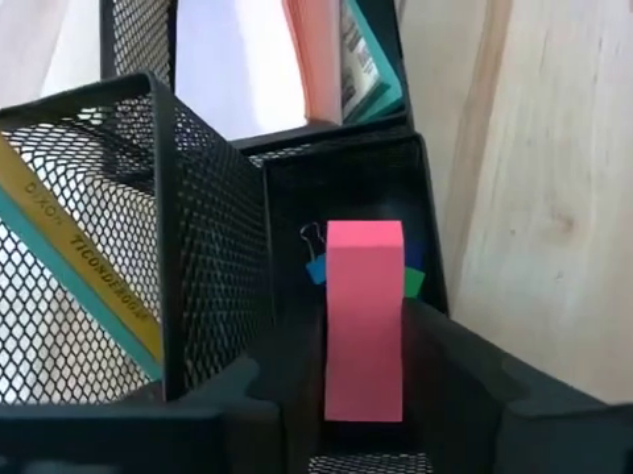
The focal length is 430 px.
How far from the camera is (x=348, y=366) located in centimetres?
9.7

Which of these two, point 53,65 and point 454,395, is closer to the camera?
point 454,395

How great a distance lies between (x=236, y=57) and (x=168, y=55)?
0.04 meters

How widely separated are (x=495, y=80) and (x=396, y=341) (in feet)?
0.43

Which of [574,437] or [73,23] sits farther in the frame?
[73,23]

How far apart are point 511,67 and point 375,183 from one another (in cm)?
7.4

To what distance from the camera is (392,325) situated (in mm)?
96

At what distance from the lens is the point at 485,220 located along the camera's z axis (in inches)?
6.59

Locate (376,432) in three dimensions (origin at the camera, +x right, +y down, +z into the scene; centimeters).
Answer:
(2.3, 7.4, 16.0)

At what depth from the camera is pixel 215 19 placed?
206 mm

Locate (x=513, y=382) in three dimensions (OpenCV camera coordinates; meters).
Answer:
(0.029, 0.022, 0.063)

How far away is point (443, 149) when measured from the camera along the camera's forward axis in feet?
0.58

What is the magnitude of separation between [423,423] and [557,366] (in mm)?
96

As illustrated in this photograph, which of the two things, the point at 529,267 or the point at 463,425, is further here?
the point at 529,267

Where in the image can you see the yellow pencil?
(28, 198)

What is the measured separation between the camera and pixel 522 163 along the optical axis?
168 millimetres

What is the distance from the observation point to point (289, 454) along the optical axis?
0.06m

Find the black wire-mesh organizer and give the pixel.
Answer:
(212, 250)

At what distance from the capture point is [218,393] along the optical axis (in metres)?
0.06
